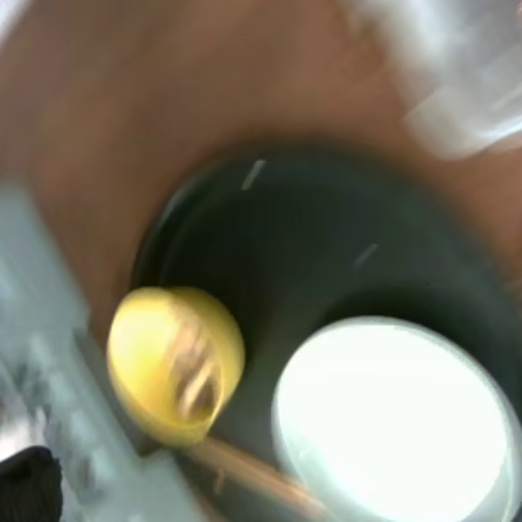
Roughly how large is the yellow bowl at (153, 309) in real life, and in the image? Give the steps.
Real size ≈ 13.1 cm
Edges: (139, 422), (204, 292)
Size in pixels = √((204 − 139)² + (422 − 292)²) = 145 px
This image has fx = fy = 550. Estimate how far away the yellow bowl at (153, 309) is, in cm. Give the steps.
Depth = focal length × real size / size in pixels = 550 × 13.1 / 145 = 49.7 cm
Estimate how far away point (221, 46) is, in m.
0.40
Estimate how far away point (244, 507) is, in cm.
51.1
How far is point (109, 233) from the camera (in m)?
0.51
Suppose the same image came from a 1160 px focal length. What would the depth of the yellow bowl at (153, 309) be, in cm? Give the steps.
Depth = focal length × real size / size in pixels = 1160 × 13.1 / 145 = 104.8 cm
